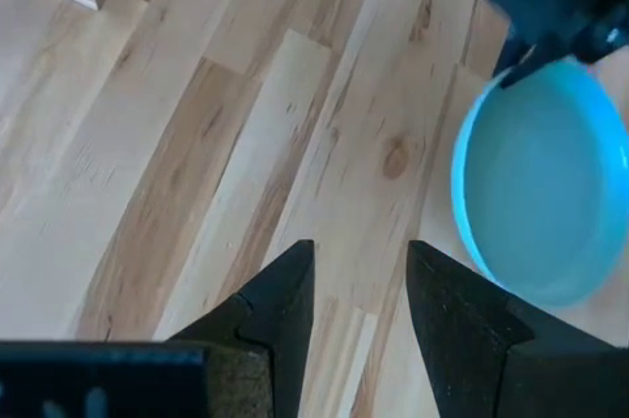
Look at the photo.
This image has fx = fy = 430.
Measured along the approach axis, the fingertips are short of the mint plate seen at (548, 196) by 0.231 m.
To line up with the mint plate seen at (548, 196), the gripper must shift right.
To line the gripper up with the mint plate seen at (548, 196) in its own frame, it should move 0.172 m right and 0.072 m down.
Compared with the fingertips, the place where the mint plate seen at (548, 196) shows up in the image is higher.
